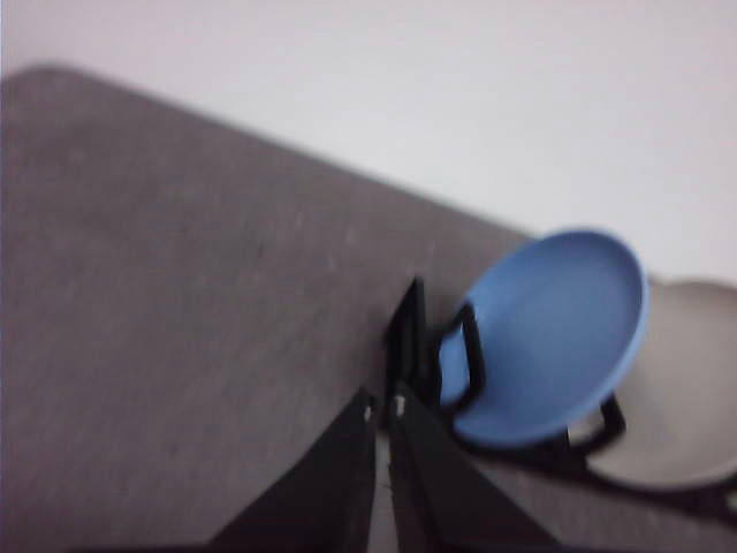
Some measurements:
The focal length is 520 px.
Query: Please compare the point at <716, 27> and the point at <465, 373> and say which is nearer to the camera.
Result: the point at <465, 373>
Query: What's the camera depth reading for the point at <274, 196> in centimetres?
Result: 64.1 centimeters
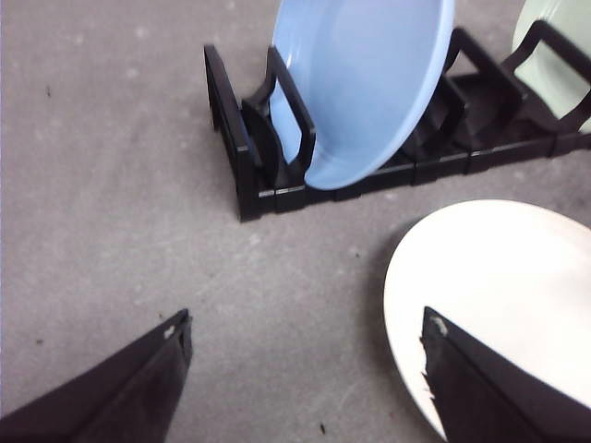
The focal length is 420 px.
Query: Please compare the point at <331, 121> and the point at <323, 401> and say which is nearer to the camera.
Result: the point at <323, 401>
Query: What's the camera depth reading for the point at <97, 378> in centimetres?
Result: 8.6 centimeters
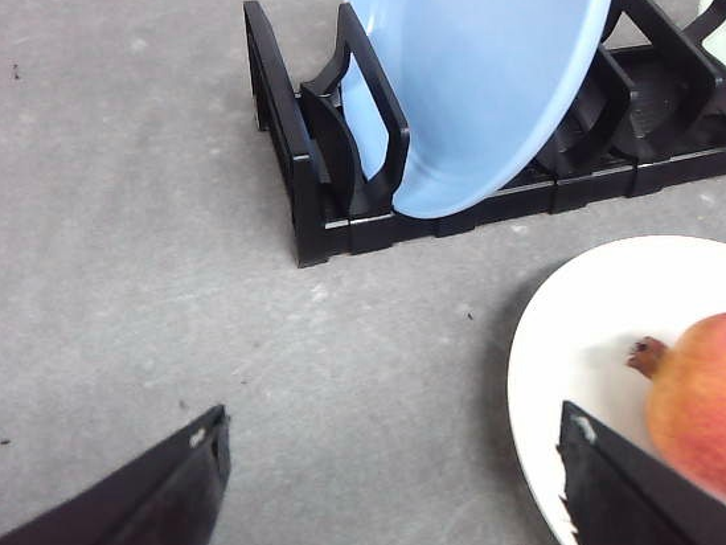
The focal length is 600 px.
Query: Please compare the point at <288, 216> and the point at <49, 20> and say which is nearer to the camera.
Result: the point at <288, 216>
Query: What's the camera depth reading for the point at <242, 511> in centimetres?
Result: 25.4 centimeters
